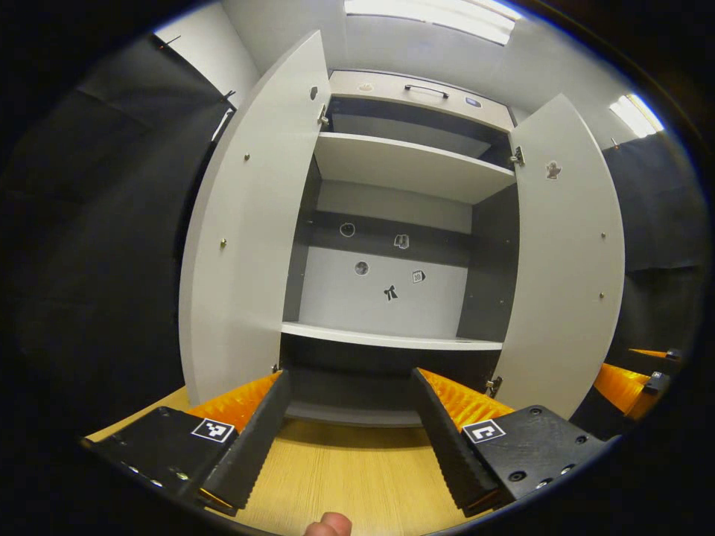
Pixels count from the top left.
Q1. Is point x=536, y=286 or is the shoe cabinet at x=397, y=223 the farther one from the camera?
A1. The shoe cabinet at x=397, y=223 is further.

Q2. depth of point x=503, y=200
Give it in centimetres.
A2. Around 46.8 centimetres.

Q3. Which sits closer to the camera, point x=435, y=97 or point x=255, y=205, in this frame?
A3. Point x=255, y=205, by the look of it.

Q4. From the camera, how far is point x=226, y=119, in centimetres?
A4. I'd say 74.7 centimetres.

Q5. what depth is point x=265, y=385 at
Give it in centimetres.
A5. Roughly 12.2 centimetres from the viewpoint.

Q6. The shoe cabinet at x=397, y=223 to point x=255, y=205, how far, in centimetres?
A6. Straight line: 47.5 centimetres.

